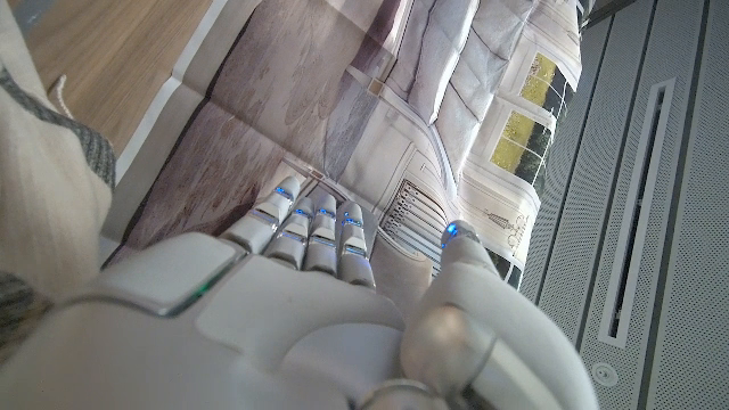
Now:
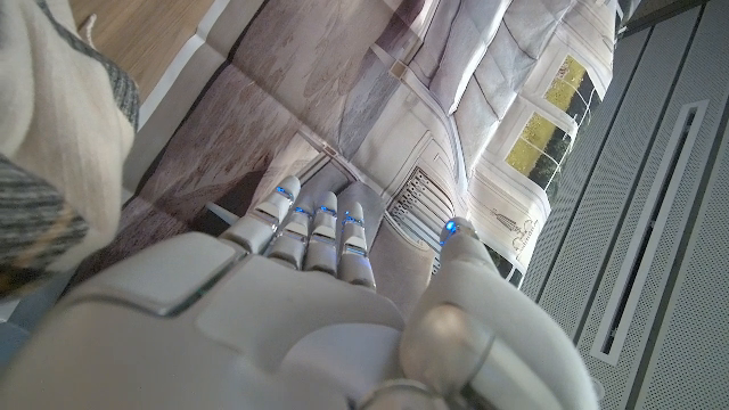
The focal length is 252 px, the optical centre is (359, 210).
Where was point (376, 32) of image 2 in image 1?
[350, 54]
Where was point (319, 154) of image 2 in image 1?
[306, 179]
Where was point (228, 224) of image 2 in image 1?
hidden
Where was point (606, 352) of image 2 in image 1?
[613, 335]
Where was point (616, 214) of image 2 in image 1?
[604, 197]
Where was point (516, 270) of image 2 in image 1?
[514, 267]
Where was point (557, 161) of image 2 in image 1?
[540, 154]
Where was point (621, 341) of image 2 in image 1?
[626, 325]
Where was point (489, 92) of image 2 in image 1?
[466, 97]
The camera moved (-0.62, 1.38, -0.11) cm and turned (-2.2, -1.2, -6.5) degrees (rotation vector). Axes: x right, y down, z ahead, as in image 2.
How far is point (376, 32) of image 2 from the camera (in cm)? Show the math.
In image 1: (350, 54)
Lens distortion: small, but non-square pixels can throw off triangulation
Depth ≈ 44.0 cm
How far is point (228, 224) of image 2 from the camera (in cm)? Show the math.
In image 1: hidden, so can't triangulate
Depth ≈ 42.7 cm
